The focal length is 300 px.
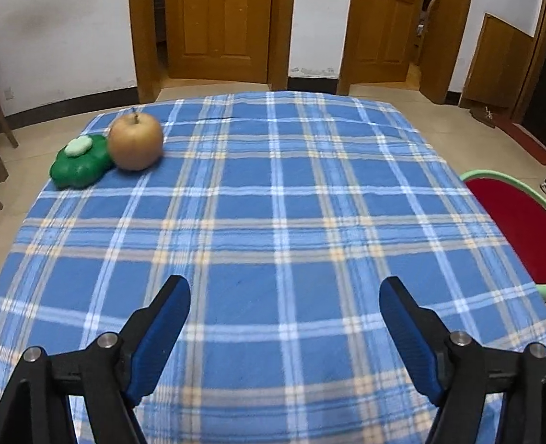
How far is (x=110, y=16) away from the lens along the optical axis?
1.227 m

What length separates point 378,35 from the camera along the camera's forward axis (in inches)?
72.76

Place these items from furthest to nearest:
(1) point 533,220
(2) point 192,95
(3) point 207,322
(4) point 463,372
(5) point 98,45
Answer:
(2) point 192,95 > (5) point 98,45 > (1) point 533,220 > (3) point 207,322 > (4) point 463,372

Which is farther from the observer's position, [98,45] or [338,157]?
[98,45]

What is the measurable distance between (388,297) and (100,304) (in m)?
0.208

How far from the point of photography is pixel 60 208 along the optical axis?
0.269 metres

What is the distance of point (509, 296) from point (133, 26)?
6.467ft

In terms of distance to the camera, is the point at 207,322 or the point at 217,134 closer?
the point at 207,322

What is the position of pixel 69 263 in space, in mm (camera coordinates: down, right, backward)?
(41, -187, -222)

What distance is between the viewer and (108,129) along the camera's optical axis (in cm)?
39.2

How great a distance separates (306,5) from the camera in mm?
1393

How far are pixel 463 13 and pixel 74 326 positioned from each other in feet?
8.320

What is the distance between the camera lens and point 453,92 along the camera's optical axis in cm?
195.0

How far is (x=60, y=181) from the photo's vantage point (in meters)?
0.285

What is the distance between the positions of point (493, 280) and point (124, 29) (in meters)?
1.966

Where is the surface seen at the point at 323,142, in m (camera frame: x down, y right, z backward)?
(-0.104, 0.066, -0.375)

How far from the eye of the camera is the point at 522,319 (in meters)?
0.192

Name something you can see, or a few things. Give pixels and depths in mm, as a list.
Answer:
- blue plaid tabletop (272, 220): 274 mm
